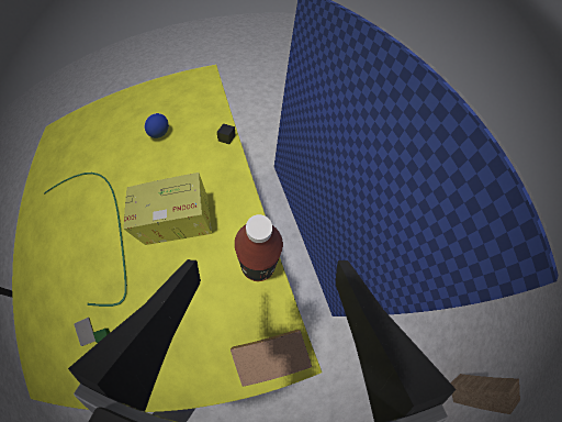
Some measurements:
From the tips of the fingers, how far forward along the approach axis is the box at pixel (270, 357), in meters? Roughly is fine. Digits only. 0.14
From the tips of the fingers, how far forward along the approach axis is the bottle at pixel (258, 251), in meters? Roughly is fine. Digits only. 0.13
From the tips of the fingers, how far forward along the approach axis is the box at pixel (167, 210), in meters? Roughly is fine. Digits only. 0.23
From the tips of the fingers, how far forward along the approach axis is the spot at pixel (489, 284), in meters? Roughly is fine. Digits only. 0.12
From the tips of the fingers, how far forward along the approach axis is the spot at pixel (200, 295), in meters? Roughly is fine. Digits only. 0.22
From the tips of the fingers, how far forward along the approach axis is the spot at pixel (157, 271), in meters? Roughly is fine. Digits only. 0.24
